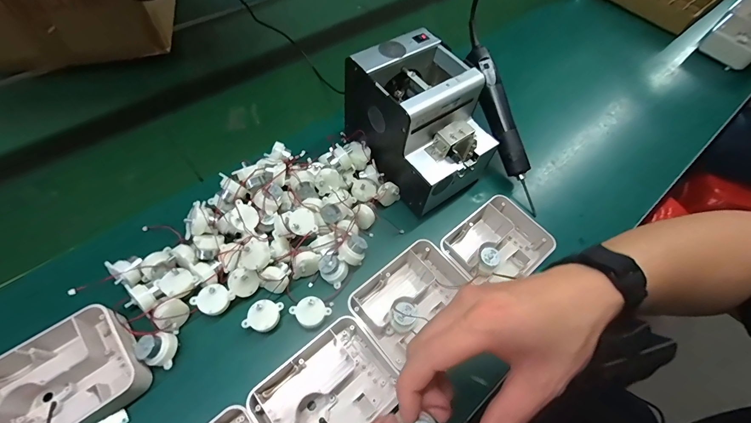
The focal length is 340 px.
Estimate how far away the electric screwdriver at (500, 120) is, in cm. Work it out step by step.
Edge pixels: (476, 45), (533, 215)
Physical size parallel to the image plane ≈ 26.4 cm
Apparent size = √((533 - 476)² + (215 - 45)²) = 179 px
Depth = focal length · physical size / apparent size = 340 · 26.4 / 179 = 50.1 cm
